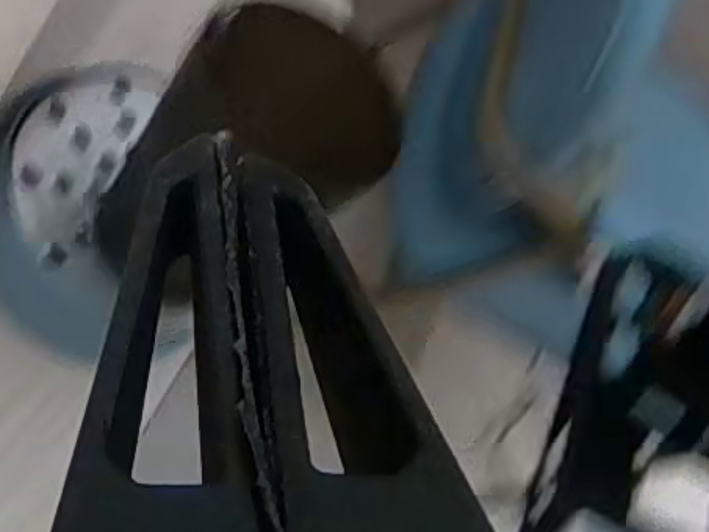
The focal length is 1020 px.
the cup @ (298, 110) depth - 36.7cm
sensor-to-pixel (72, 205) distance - 41.9cm
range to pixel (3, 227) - 40.0cm
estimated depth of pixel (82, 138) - 43.8cm
